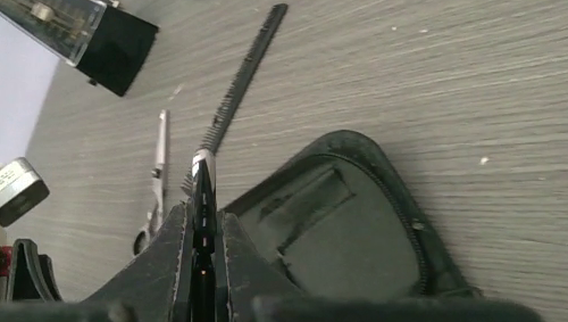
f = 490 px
Can you see whether the spot at pixel 293,140 or the spot at pixel 495,84 is farther from the camera? Answer in a sentence.
The spot at pixel 293,140 is the farther one.
Can you see whether the spot at pixel 168,254 or the spot at pixel 453,115 is farther from the camera? Answer in a sentence.
The spot at pixel 453,115 is the farther one.
Can you see whether the spot at pixel 521,47 or the spot at pixel 48,42 is farther from the camera? Answer in a sentence.
The spot at pixel 48,42 is the farther one.
Please report the distance between the lens and the spot at pixel 474,147. Tell me briefly.
Maybe 248 mm.
Q: distance between the spot at pixel 495,84 and the spot at pixel 48,42? Tell me briefly.
roughly 444 mm
